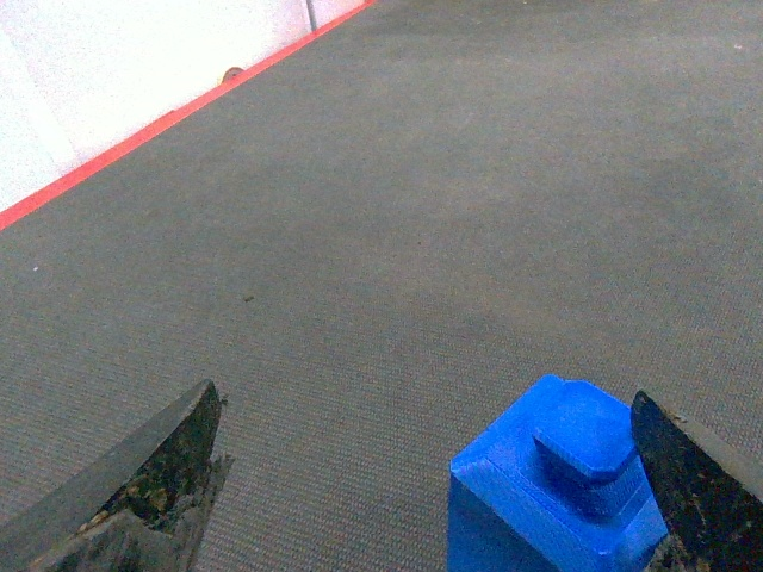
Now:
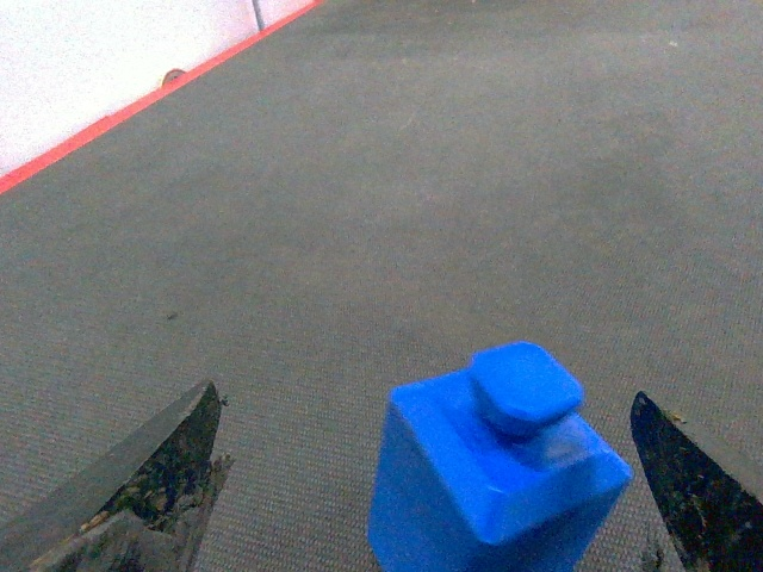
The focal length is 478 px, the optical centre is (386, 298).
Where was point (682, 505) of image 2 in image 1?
on the gripper
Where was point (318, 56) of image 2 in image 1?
[373, 56]
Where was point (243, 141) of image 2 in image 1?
[305, 136]
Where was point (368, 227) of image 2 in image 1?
[433, 220]
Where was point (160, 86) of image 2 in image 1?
[220, 83]
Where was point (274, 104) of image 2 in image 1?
[333, 101]
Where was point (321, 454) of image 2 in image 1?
[399, 431]
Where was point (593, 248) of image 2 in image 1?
[659, 247]
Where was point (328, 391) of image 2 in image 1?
[403, 373]
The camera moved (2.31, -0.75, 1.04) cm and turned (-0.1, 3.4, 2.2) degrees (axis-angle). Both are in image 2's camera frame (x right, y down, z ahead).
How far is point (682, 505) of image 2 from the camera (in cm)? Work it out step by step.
In image 1: it moves with the camera, so can't triangulate
Depth by eye: about 8.5 cm
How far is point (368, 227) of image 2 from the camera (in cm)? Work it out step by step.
In image 1: (433, 220)
Lens distortion: small
Corrected for the turn = (433, 220) rotated by (0.1, -3.4, -2.2) degrees = (401, 218)
Disparity in x = 401 - 368 = 33 px
Pixels from centre = 401 - 386 = 15 px
Depth = (focal length * move right - pixels from centre * move ahead) / disparity = (478 * 2.31 - 15 * 1.04) / 33 = (1104.18 - 15.6) / 33 = 1088.58 / 33 = 33.0 cm
